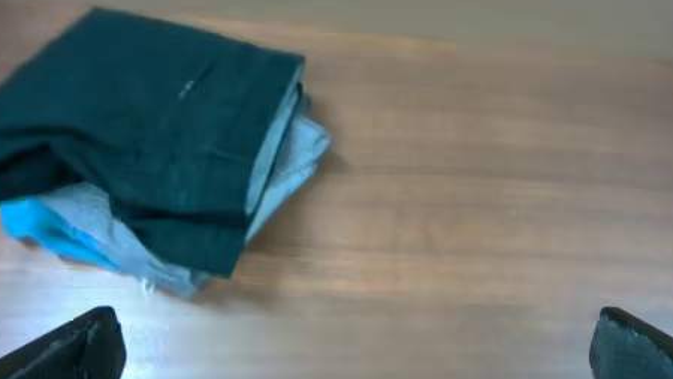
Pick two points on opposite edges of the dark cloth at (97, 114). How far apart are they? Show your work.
Physical size: about 23.8 cm
Edge pixels: (2, 84), (252, 164)
Size in the image = sqrt((252 - 2)^2 + (164 - 84)^2) = 262 px
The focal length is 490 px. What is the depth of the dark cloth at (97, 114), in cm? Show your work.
Distance = focal length * physical size / size in the image = 490 * 23.8 / 262 = 44.5 cm
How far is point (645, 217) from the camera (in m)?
0.578
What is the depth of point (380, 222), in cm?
53.4
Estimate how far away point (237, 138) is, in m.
0.452
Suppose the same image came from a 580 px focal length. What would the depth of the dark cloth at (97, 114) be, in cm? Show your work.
Distance = focal length * physical size / size in the image = 580 * 23.8 / 262 = 52.7 cm
